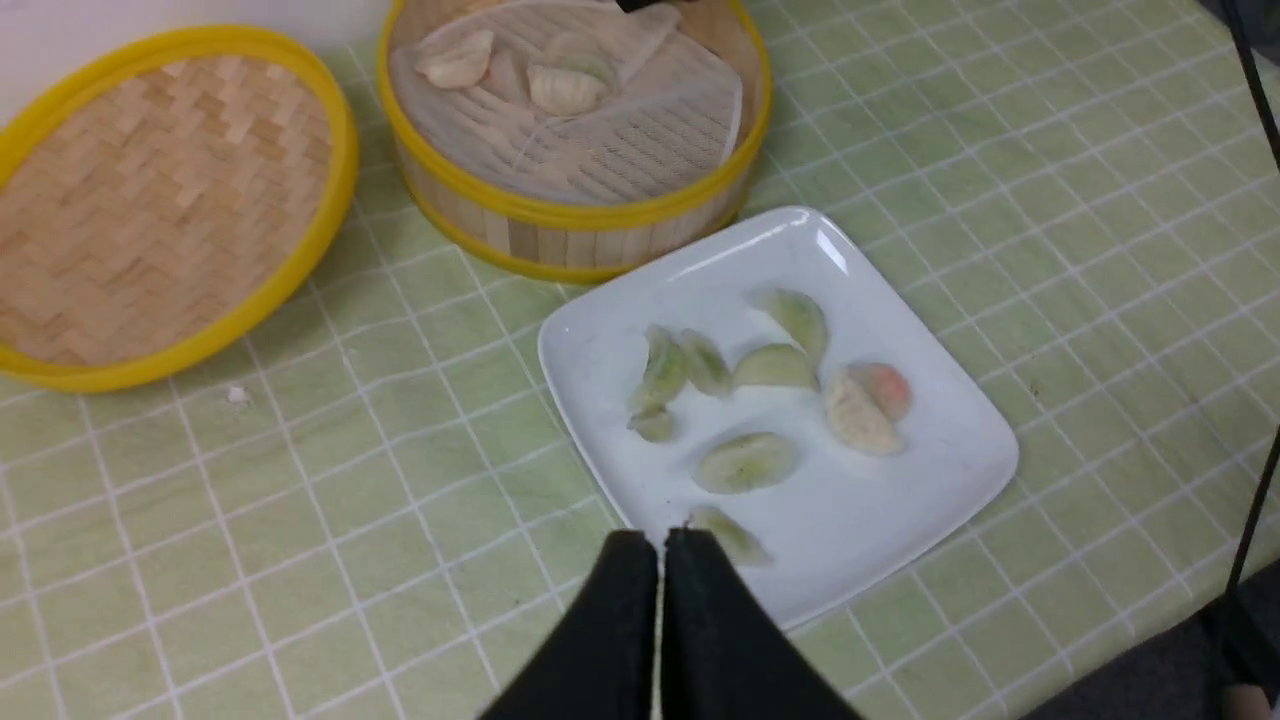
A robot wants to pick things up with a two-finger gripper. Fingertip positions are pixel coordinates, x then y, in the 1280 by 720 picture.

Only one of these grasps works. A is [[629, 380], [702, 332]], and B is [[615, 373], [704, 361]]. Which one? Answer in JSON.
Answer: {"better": "B", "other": "slips"}

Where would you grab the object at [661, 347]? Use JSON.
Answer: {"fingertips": [[628, 366], [696, 387]]}

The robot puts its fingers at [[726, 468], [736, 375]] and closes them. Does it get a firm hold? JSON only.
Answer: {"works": false, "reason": "finger_hits_object"}

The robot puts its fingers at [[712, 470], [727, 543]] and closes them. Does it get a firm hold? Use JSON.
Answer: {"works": false, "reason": "finger_hits_object"}

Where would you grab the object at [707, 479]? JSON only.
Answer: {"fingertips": [[737, 423], [750, 507]]}

